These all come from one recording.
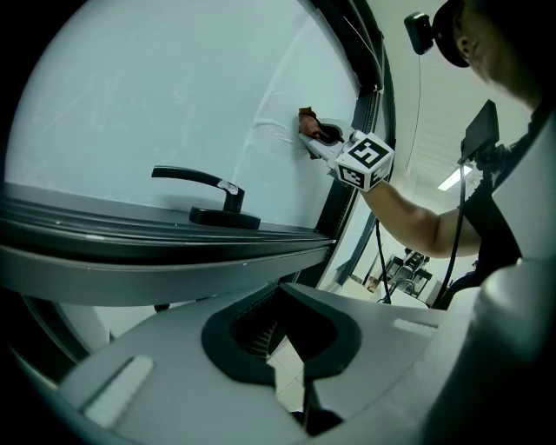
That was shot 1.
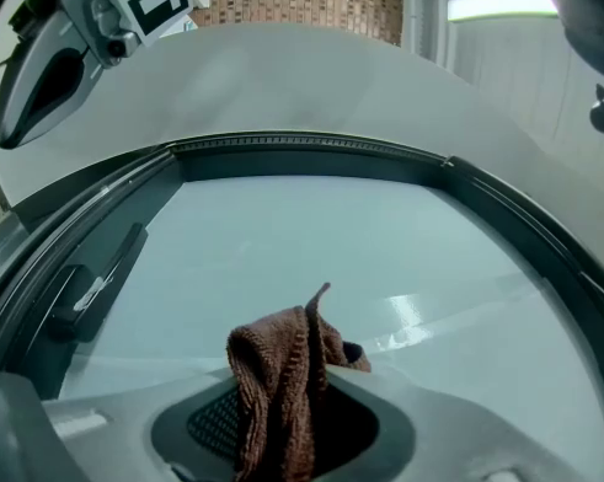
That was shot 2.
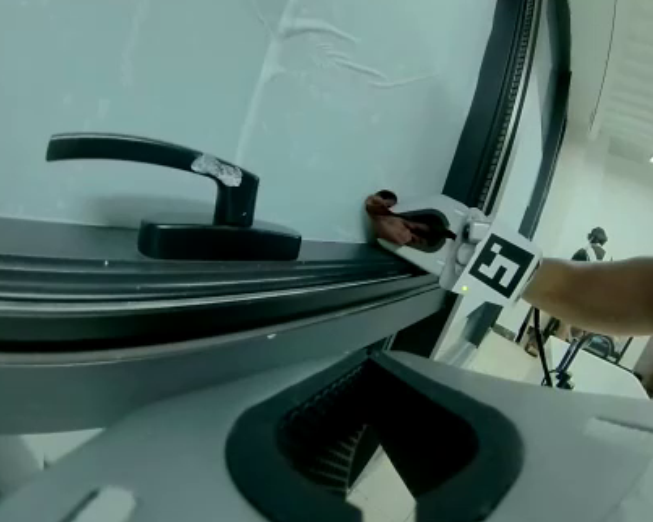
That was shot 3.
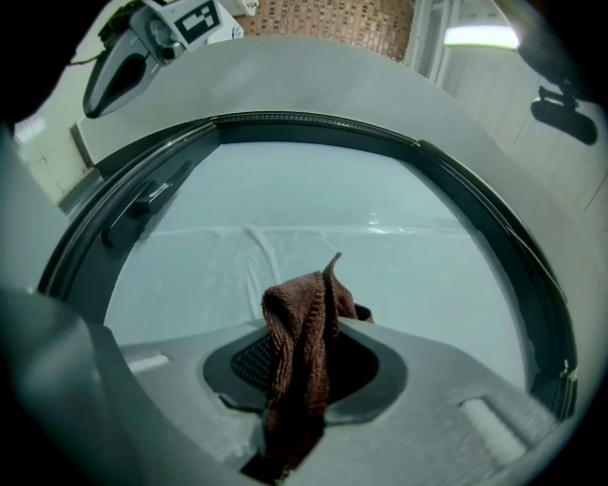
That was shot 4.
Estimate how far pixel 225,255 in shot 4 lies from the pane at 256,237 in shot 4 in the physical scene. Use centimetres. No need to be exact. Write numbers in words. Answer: four centimetres
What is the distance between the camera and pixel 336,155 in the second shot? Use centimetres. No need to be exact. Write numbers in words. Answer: forty-four centimetres
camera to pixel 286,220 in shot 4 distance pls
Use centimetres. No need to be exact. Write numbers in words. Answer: nineteen centimetres
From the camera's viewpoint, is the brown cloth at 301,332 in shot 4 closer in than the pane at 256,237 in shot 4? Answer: yes
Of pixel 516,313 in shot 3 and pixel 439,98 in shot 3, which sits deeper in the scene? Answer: pixel 516,313 in shot 3
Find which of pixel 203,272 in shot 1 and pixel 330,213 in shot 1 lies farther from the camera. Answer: pixel 330,213 in shot 1
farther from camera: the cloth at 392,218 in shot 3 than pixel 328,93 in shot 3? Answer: yes
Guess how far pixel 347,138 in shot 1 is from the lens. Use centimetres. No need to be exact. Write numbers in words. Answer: twenty-three centimetres
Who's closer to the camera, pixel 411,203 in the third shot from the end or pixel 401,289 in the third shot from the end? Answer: pixel 401,289 in the third shot from the end
